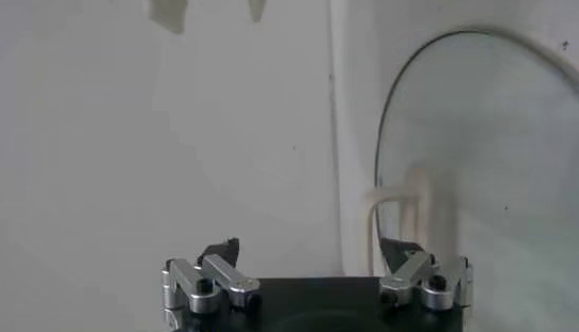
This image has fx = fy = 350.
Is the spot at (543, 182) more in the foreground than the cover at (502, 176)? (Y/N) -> Y
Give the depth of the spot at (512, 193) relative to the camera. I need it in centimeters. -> 20 centimeters
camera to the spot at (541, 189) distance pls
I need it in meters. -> 0.18 meters
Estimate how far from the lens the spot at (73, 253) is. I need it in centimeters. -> 57 centimeters
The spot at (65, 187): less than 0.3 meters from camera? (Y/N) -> N
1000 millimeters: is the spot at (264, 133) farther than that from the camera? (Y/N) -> N
